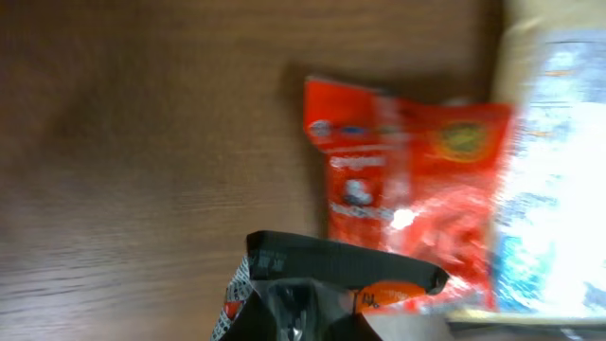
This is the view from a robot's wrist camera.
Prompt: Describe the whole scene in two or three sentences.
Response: A shiny red packet lies on a brown surface, with a white and light blue item partly in view to its right. A black gripper with an orange mark reaches in from the bottom edge. The picture is rather blurry, and the left side of the surface is mostly empty.

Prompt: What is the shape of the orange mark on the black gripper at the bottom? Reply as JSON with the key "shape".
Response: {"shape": "oval"}

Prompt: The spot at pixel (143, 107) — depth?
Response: 0.177 m.

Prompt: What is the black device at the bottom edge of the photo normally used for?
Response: Gripping and picking up objects

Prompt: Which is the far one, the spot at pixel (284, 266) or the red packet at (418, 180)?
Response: The red packet at (418, 180).

